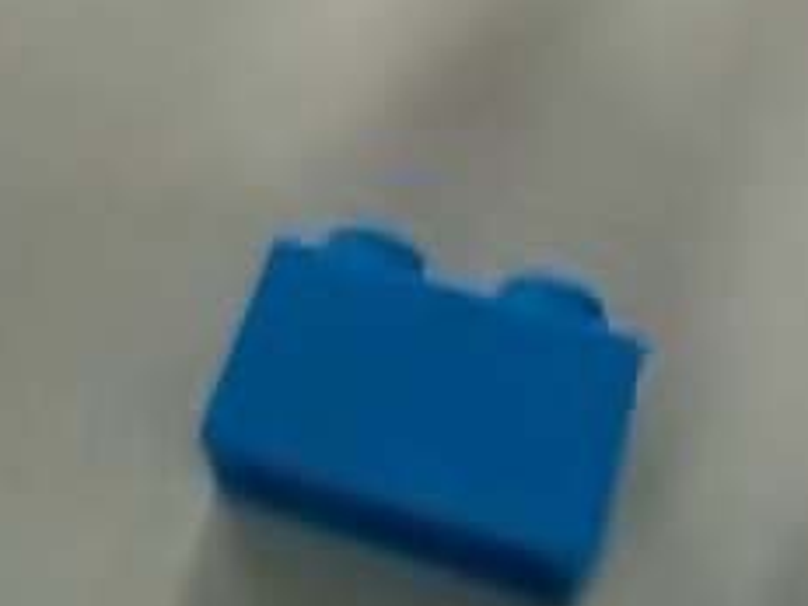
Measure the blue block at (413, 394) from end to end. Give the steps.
True span ~ 3.3 cm
Endpoints: (237, 336), (619, 462)
Span in pixels = sqrt((619 - 237)**2 + (462 - 336)**2) = 402 px
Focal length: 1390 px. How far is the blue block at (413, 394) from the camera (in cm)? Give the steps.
Distance from the camera = focal length * true span / span in pixels = 1390 * 3.3 / 402 = 11.4 cm
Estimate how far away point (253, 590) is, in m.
0.12
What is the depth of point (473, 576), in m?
0.12
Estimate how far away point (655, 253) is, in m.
0.13
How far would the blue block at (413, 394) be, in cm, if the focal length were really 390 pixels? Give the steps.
Distance from the camera = focal length * true span / span in pixels = 390 * 3.3 / 402 = 3.2 cm
